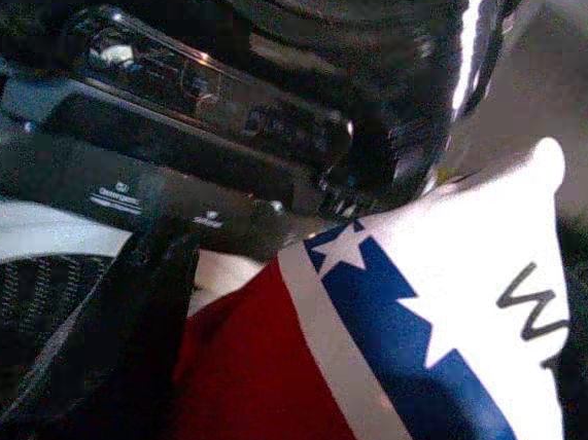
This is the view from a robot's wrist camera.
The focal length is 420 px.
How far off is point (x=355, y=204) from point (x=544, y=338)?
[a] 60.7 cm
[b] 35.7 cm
b
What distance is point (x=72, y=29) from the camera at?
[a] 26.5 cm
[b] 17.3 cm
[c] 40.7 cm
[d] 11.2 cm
a
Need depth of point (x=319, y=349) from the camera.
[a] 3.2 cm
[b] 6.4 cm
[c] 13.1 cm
b
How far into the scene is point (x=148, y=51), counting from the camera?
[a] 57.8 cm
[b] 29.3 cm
b
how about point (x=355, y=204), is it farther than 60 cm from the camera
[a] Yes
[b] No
b
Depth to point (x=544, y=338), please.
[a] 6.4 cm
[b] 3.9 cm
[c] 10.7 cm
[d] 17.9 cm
a
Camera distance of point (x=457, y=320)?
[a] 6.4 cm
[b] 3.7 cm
a
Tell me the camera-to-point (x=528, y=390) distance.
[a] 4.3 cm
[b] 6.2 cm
b
